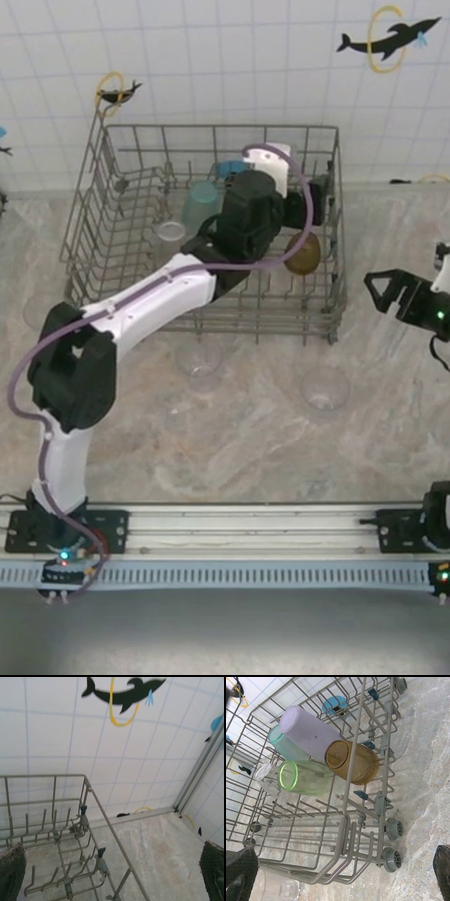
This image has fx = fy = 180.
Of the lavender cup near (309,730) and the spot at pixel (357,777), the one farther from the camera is the lavender cup near (309,730).
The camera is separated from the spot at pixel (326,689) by 519 millimetres.
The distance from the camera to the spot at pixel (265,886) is 324 millimetres.
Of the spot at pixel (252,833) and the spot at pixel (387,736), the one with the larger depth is the spot at pixel (252,833).
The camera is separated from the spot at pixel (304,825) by 464 millimetres.
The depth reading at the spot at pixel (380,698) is 462 millimetres.
